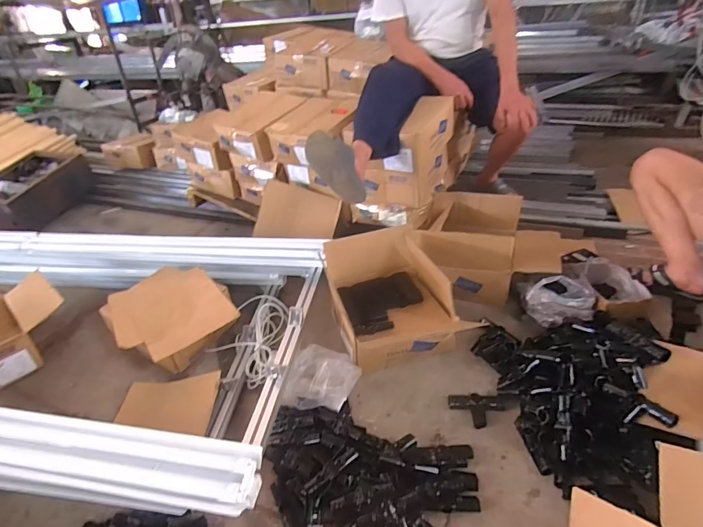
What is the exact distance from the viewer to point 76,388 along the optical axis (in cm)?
118.5

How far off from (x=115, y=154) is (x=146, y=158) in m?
0.190

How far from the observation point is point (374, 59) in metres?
1.853

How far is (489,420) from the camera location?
0.996 metres

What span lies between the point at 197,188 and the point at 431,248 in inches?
48.11

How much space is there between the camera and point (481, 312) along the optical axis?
135.1 centimetres

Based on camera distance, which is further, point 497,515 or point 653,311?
point 653,311

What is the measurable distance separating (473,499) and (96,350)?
1.169 m

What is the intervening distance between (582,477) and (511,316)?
1.742ft

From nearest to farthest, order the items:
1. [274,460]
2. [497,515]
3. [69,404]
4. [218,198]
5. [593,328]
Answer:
[497,515] < [274,460] < [593,328] < [69,404] < [218,198]

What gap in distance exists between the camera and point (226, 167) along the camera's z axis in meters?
1.756

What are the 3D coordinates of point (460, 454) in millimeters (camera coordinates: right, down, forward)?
(238, 423, 907)

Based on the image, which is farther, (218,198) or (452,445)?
(218,198)

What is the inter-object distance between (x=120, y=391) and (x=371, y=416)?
30.07 inches

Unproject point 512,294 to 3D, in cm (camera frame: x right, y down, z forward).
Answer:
(51.5, 10.0, 133.5)

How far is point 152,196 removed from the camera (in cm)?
244.7

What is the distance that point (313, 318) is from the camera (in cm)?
135.7

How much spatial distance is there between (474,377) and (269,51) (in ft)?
6.974

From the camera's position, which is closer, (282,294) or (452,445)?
(452,445)

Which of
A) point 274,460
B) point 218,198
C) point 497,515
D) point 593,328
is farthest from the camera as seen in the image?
point 218,198

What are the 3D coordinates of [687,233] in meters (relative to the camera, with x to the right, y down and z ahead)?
(1.038, -0.093, 1.310)

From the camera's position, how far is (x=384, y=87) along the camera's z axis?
1399 mm

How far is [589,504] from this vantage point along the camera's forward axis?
67.5 centimetres
